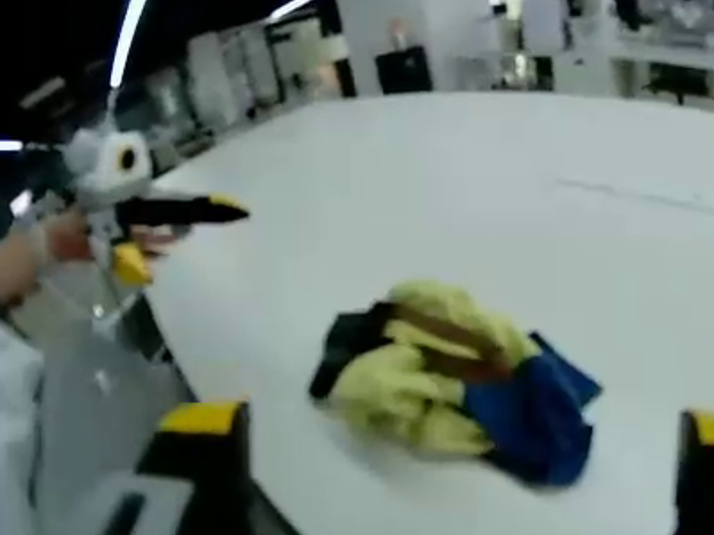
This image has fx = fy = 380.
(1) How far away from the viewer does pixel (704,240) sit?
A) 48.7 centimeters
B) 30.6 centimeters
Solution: B
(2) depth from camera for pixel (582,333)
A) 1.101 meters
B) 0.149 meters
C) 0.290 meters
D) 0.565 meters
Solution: C
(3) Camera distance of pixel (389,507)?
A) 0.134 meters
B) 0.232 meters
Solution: B
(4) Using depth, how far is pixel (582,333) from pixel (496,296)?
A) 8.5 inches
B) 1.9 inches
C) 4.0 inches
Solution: C
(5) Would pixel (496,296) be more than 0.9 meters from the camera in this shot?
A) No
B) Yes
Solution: A
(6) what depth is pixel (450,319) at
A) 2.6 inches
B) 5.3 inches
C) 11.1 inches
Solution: C
